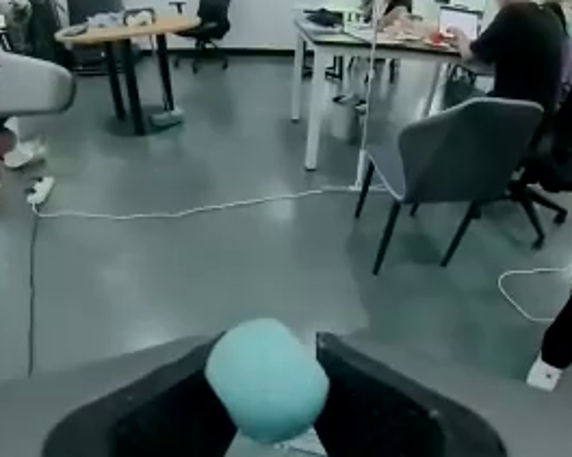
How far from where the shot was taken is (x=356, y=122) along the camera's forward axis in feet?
6.622

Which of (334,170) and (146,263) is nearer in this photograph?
(146,263)

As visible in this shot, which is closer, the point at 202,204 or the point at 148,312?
the point at 148,312

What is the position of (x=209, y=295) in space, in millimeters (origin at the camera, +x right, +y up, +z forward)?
(-288, -257, 1227)

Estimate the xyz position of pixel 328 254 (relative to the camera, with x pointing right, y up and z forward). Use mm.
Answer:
(179, -113, 1397)

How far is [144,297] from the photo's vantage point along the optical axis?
3.933ft

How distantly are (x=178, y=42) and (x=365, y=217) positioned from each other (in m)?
3.127

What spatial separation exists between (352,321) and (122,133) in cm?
193.7

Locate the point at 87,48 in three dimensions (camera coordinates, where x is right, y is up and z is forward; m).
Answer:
(-2.107, 1.816, 2.789)

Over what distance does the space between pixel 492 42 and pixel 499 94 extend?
0.886 ft

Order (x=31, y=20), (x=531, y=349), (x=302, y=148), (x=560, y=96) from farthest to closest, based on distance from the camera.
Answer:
1. (x=31, y=20)
2. (x=302, y=148)
3. (x=560, y=96)
4. (x=531, y=349)

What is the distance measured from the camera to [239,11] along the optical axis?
9.866 feet

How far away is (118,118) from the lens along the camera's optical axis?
2259mm

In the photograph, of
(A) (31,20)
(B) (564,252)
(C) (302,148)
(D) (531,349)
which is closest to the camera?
(D) (531,349)

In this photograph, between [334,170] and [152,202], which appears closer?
[152,202]

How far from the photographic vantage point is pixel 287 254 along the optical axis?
4.560 feet

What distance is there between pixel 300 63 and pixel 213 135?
762mm

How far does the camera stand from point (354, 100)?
1.994 m

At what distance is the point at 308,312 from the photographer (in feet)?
3.902

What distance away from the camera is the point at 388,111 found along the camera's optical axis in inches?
100.06

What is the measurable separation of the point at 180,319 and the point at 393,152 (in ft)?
3.363

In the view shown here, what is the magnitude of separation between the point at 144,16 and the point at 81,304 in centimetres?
171.7

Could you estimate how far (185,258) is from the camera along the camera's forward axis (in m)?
1.347
